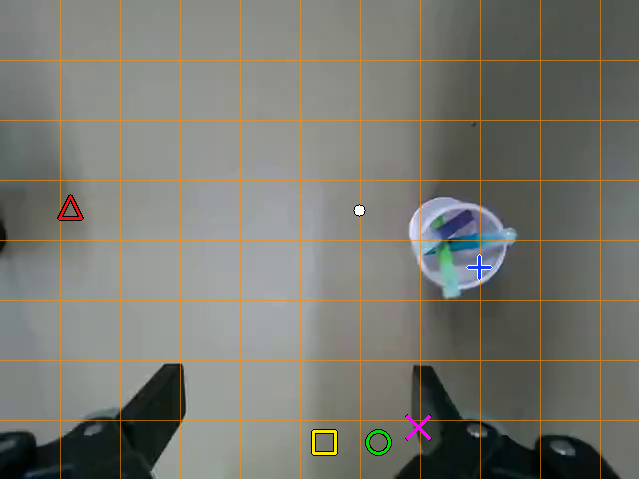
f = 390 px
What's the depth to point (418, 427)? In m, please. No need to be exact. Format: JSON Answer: {"value_m": 0.13}
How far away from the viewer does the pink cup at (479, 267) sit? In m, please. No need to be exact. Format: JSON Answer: {"value_m": 0.42}
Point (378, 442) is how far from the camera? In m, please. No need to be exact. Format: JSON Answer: {"value_m": 0.57}
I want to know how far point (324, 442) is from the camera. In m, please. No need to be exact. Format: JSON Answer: {"value_m": 0.58}
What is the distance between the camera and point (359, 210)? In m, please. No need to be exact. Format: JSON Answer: {"value_m": 0.49}
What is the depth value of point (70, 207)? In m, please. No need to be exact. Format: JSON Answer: {"value_m": 0.53}
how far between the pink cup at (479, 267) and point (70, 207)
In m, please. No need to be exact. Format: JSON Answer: {"value_m": 0.54}
